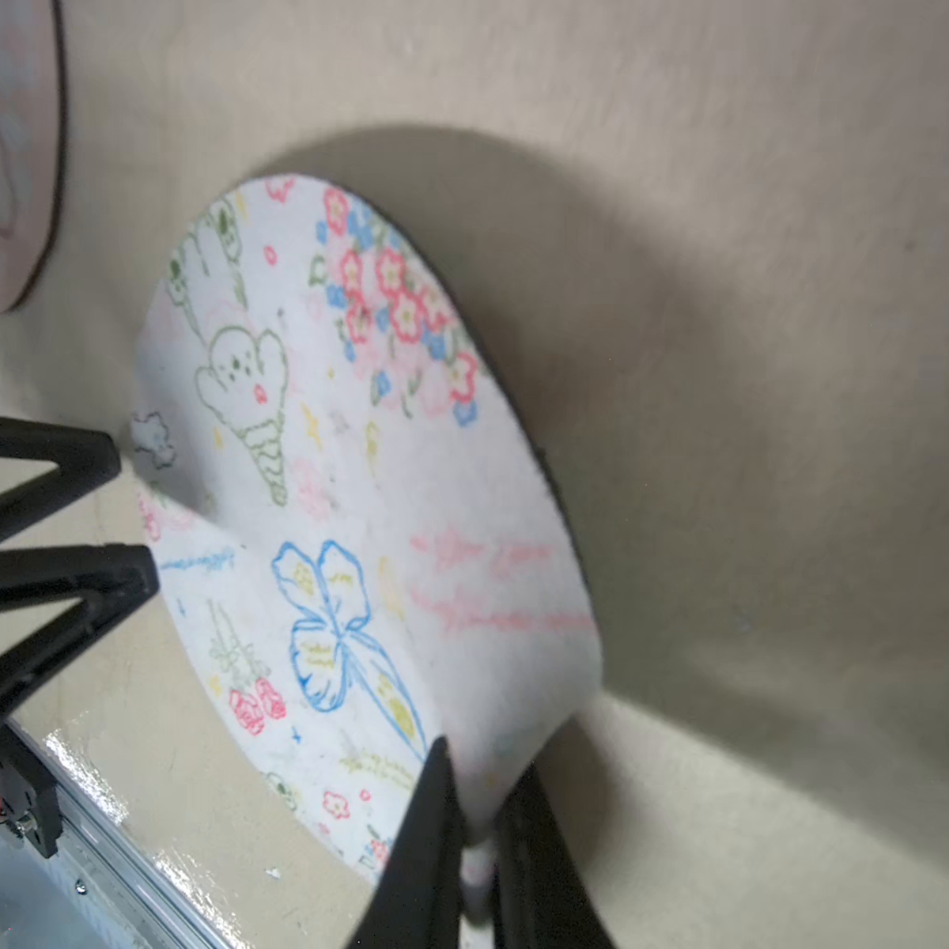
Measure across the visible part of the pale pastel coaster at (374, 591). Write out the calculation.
Physical size ≈ 12.2 cm
Edge pixels: (202, 214), (485, 826)
Apparent size = √((485 - 202)² + (826 - 214)²) = 674 px
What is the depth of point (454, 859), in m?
0.073
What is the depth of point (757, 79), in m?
0.068
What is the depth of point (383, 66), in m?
0.090
